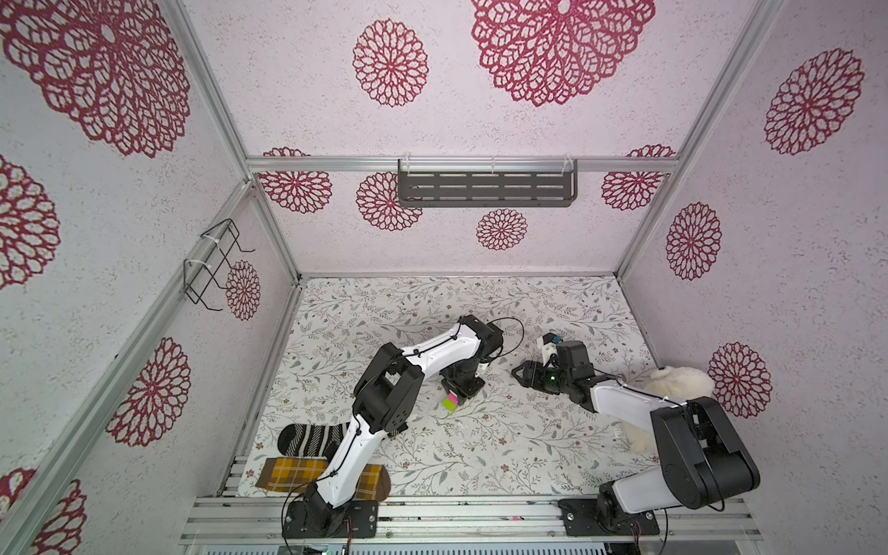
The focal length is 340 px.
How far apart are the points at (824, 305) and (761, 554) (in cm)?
54.1
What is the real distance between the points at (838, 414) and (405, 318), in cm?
97.4
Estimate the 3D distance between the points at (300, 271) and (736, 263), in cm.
129.2
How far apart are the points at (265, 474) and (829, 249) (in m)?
1.23
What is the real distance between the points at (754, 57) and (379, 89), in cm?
83.0
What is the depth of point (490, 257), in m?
1.24
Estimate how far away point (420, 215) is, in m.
1.10
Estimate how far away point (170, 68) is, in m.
0.71
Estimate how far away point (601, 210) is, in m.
1.09
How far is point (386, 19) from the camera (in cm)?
72.2
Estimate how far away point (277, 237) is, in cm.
112.3
